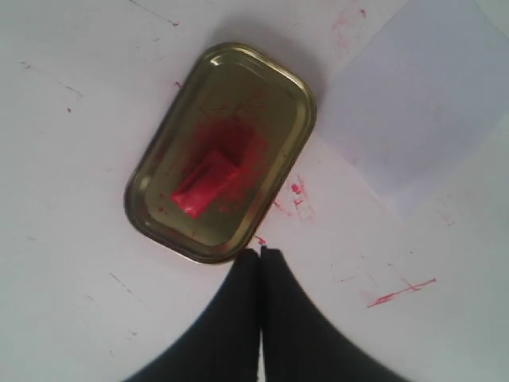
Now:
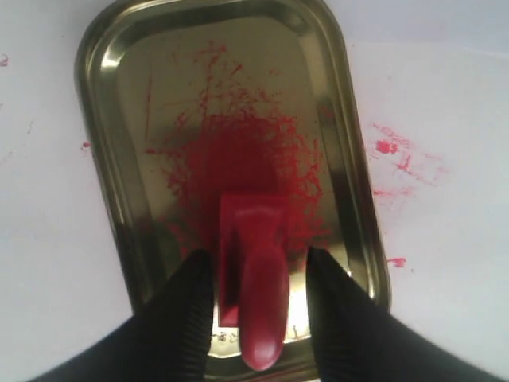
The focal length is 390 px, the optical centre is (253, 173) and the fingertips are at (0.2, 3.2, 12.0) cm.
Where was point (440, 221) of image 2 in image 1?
[292, 238]
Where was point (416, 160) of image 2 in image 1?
[303, 205]
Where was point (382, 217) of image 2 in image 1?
[270, 216]
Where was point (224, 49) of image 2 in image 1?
[263, 95]
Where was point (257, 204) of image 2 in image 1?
[226, 161]
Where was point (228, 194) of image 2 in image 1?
[217, 151]
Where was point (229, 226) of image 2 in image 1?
[208, 162]
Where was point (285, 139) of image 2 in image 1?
[257, 151]
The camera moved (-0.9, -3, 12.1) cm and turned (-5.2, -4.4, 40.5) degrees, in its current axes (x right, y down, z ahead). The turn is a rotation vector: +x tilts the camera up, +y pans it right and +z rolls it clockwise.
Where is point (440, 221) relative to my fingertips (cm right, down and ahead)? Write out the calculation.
Same point in image 1: (292, 238)
Lens distortion: small
Corrected for the turn = (292, 238) rotated by (5.2, 4.4, -40.5) degrees = (341, 154)
Shift in x = 341 - 440 = -99 px
Pixels from centre = 341 - 253 = 88 px
Depth = (focal length * move right - pixels from centre * move ahead) / shift = (390 * (-0.9) - 88 * 12.1) / (-99) = (-351 - 1064.8) / (-99) = -1415.8 / (-99) = 14.3 cm
Right of the camera = (x - centre x) * depth / focal length = (440 - 253) * 14.3 / 390 = 6.9 cm
Down from the camera = (y - centre y) * depth / focal length = (221 - 173) * 14.3 / 390 = 1.8 cm
From the fingertips = (right, down, depth) - fingertips = (6.9, 1.8, 14.3) - (0.2, 3.2, 12.0) = (6.7, -1.4, 2.3) cm
Between the fingers? no
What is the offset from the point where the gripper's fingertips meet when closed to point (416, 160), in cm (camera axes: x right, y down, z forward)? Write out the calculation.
Same point in image 1: (303, 205)
Lens distortion: small
Corrected for the turn = (303, 205) rotated by (5.2, 4.4, -40.5) degrees = (328, 122)
Shift in x = 328 - 416 = -88 px
Pixels from centre = 328 - 253 = 75 px
Depth = (focal length * move right - pixels from centre * move ahead) / shift = (390 * (-0.9) - 75 * 12.1) / (-88) = (-351 - 907.5) / (-88) = -1258.5 / (-88) = 14.3 cm
Right of the camera = (x - centre x) * depth / focal length = (416 - 253) * 14.3 / 390 = 6.0 cm
Down from the camera = (y - centre y) * depth / focal length = (160 - 173) * 14.3 / 390 = -0.5 cm
From the fingertips = (right, down, depth) - fingertips = (6.0, -0.5, 14.3) - (0.2, 3.2, 12.0) = (5.8, -3.7, 2.3) cm
Between the fingers? no
